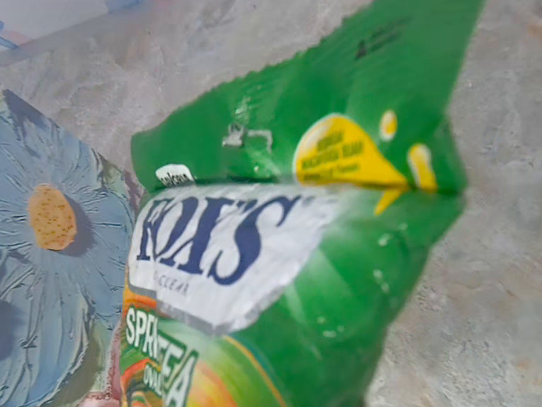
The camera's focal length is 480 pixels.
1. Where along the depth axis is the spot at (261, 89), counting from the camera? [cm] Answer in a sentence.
In camera coordinates, the spot at (261, 89) has a depth of 9.3 cm.
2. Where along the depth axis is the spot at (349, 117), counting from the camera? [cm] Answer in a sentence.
In camera coordinates, the spot at (349, 117) has a depth of 7.7 cm.
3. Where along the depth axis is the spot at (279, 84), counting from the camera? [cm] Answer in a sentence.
In camera coordinates, the spot at (279, 84) has a depth of 9.0 cm.
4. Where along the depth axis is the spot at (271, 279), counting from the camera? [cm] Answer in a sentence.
In camera coordinates, the spot at (271, 279) has a depth of 7.1 cm.
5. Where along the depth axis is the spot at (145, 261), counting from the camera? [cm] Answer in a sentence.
In camera coordinates, the spot at (145, 261) has a depth of 10.0 cm.
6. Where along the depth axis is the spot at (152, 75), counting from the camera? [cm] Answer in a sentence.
In camera coordinates, the spot at (152, 75) has a depth of 45.3 cm.
